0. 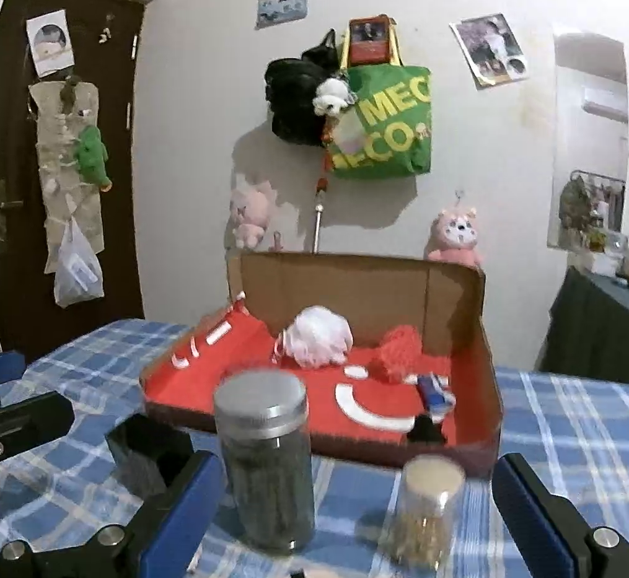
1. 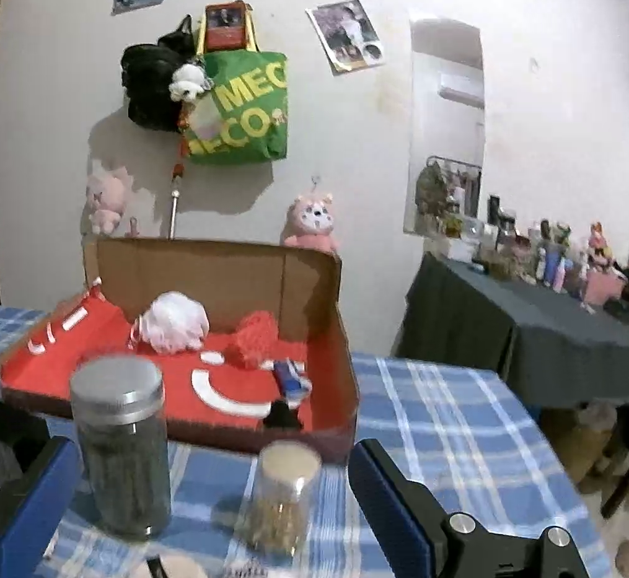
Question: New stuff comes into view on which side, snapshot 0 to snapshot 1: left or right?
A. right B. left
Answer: A.

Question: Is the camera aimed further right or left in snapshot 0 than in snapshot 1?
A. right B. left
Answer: B.

